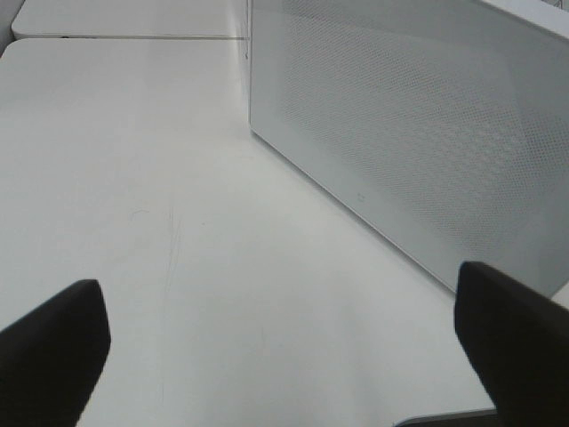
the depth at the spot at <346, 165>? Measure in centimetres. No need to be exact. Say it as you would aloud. forty-three centimetres
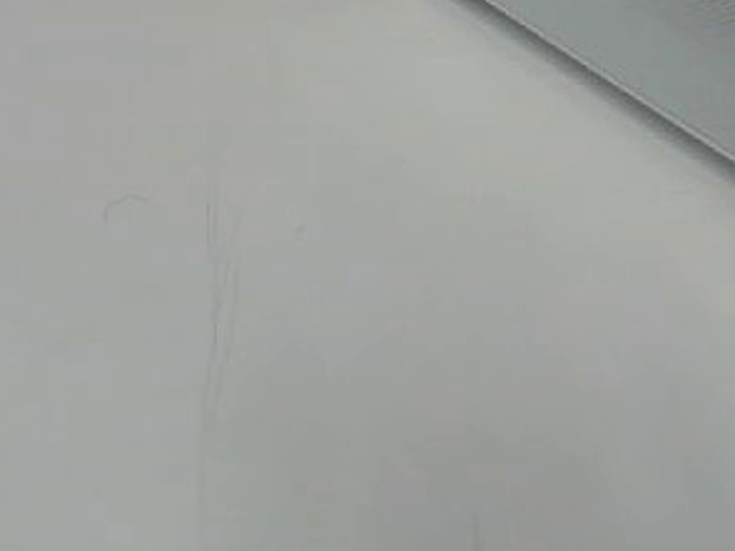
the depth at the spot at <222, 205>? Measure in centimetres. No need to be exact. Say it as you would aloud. forty-seven centimetres
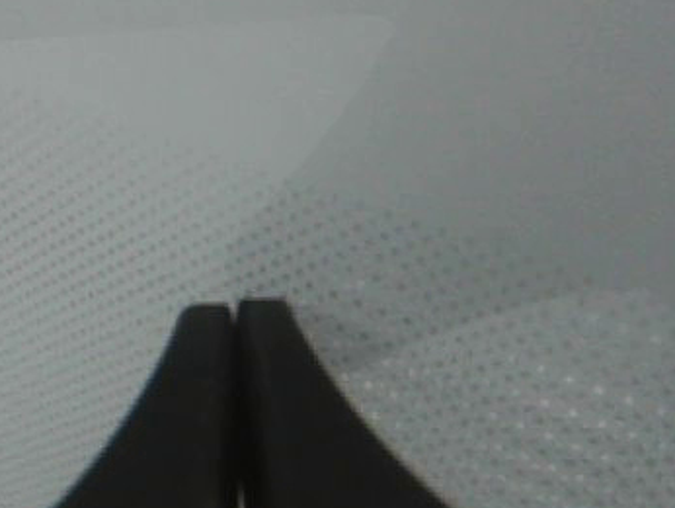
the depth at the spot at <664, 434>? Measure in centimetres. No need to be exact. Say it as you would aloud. twelve centimetres
